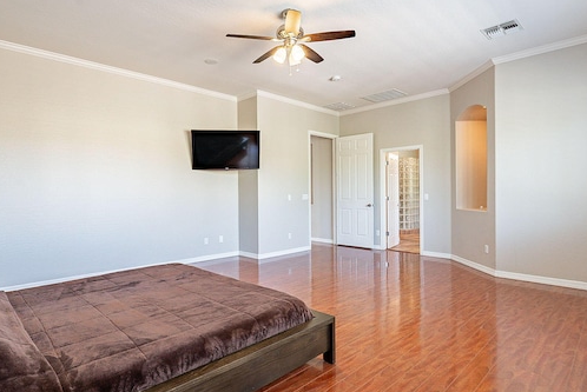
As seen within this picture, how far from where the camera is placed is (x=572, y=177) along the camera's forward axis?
4.30m

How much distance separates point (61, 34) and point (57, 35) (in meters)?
0.08

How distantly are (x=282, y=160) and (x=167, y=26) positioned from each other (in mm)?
3367

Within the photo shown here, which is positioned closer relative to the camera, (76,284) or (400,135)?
(76,284)

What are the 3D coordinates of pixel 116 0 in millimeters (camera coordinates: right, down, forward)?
(-1660, -1829, 3169)

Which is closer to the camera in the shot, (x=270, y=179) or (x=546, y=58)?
(x=546, y=58)

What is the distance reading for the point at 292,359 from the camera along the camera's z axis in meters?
2.20

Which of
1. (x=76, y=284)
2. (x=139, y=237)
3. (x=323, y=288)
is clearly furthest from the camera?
(x=139, y=237)

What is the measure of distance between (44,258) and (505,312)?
17.7 feet

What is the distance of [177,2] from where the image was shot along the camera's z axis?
3235mm

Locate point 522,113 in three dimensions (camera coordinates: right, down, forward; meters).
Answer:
(3.09, -1.11, 4.66)

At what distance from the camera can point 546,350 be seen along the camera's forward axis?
2658mm

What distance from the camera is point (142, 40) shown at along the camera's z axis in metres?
4.01

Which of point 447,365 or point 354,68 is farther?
point 354,68

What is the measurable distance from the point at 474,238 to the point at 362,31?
365 centimetres

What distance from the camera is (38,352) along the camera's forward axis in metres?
1.51

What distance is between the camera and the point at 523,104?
4.65 meters

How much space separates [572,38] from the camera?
163 inches

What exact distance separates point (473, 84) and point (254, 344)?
17.3 ft

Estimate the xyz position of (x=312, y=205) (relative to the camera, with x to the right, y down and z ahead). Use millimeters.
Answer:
(471, 229, 8416)

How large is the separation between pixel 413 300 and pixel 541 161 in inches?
102

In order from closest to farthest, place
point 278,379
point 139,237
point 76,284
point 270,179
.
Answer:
point 278,379 → point 76,284 → point 139,237 → point 270,179

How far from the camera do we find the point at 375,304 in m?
3.74
